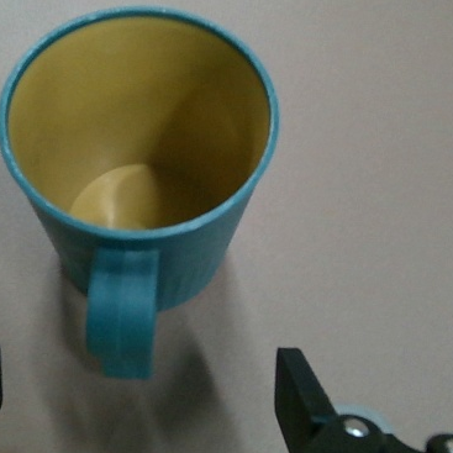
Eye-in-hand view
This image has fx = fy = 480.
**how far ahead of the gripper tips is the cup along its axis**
approximately 5.1cm

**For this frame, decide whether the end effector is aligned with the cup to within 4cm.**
no

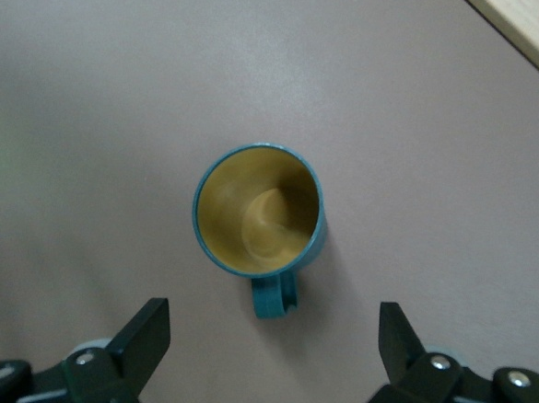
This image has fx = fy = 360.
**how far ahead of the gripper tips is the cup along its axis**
approximately 15.2cm

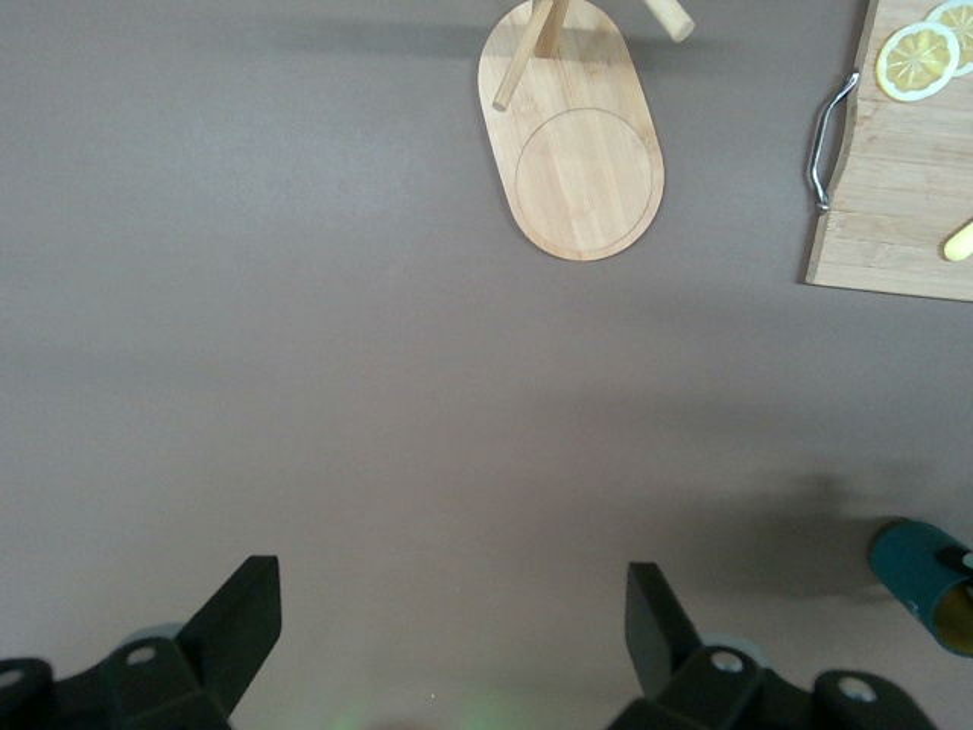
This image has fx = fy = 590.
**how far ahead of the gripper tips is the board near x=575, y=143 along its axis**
approximately 36.2cm

